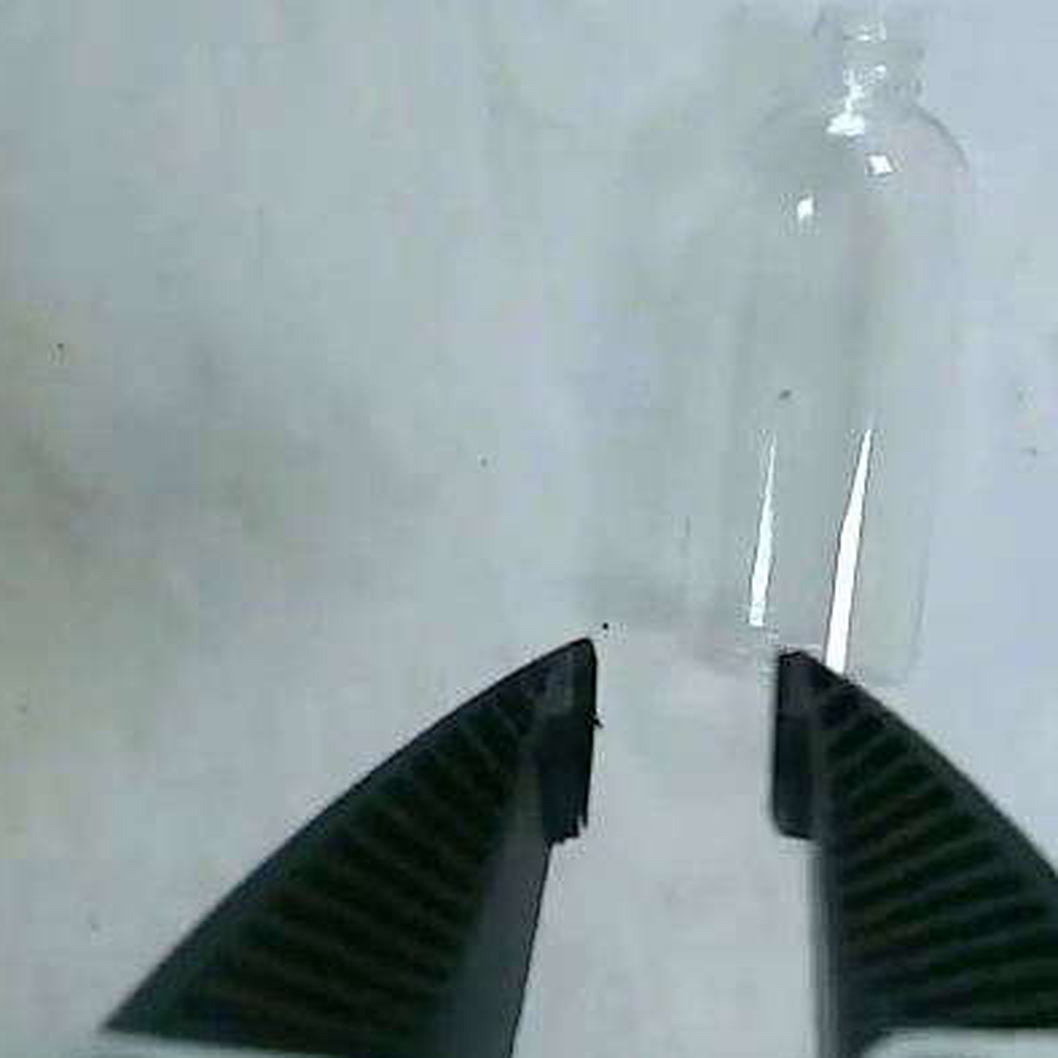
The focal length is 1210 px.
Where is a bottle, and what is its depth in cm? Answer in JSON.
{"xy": [812, 524], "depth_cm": 23.1}
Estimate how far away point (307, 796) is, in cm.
22.7
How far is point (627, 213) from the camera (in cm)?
22.4
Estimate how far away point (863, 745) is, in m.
0.121
